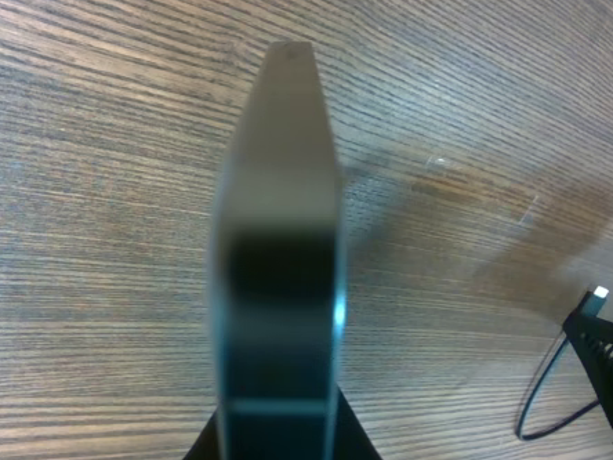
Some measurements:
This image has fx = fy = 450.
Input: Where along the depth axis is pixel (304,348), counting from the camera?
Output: Roughly 52 millimeters.
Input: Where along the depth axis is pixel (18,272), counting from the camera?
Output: Roughly 145 millimeters.
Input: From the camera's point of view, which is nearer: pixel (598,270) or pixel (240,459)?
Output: Pixel (240,459).
